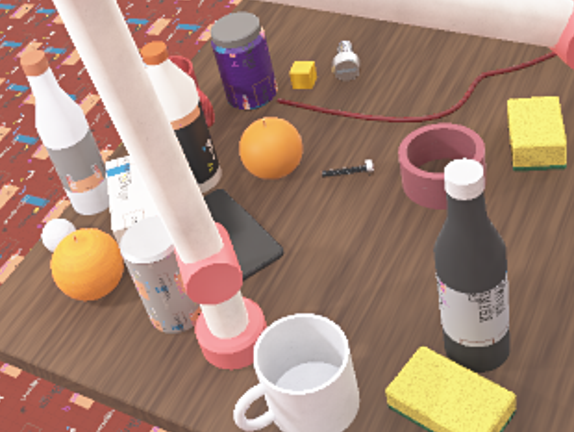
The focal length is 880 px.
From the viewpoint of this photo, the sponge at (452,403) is 816 mm away.
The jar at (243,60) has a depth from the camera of 1145 mm.
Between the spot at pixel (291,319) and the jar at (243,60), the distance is 427 mm.
